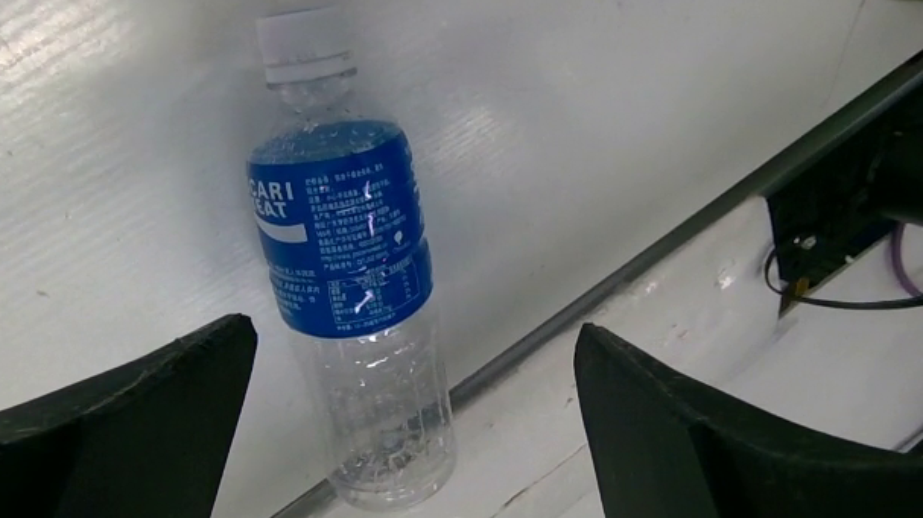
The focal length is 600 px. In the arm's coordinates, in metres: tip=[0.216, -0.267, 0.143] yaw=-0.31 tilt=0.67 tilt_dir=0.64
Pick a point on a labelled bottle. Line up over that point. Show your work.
Labelled bottle: at (342, 260)
Going straight down, the gripper lands at: (339, 249)
Error right in the image ≈ 0.002 m
Error up in the image ≈ -0.005 m
Image right, in the arm's axes = (cos(yaw), sin(yaw)) = (cos(-0.31), sin(-0.31)) = (0.952, -0.305)
Image up, in the arm's axes = (-sin(yaw), cos(yaw)) = (0.305, 0.952)
Move = error right × image right + error up × image up = 0.002 × (0.952, -0.305) + (-0.005) × (0.305, 0.952) = (0.000, -0.005) m
Goal = tip + move = (0.216, -0.267) + (0.000, -0.005) = (0.216, -0.272) m
Length of the move = √(0.000² + (-0.005)²) = 0.005 m
Lined up before the move (within 0.02 m)? 0.005 < 0.02, so yes
